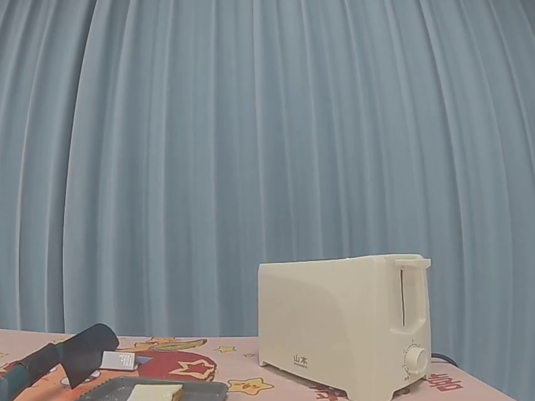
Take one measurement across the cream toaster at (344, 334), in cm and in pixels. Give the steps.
Physical size ≈ 15.0 cm
Opposite edges: (344, 259), (344, 392)
Size in the image = 392 - 259 = 133 px
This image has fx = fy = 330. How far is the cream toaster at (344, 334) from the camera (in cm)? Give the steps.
Depth = focal length · physical size / size in the image = 330 · 15.0 / 133 = 37.2 cm
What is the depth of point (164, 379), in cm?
39.4
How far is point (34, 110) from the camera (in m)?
1.30
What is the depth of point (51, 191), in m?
1.24
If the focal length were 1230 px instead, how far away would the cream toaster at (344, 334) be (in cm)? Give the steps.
Depth = focal length · physical size / size in the image = 1230 · 15.0 / 133 = 138.7 cm
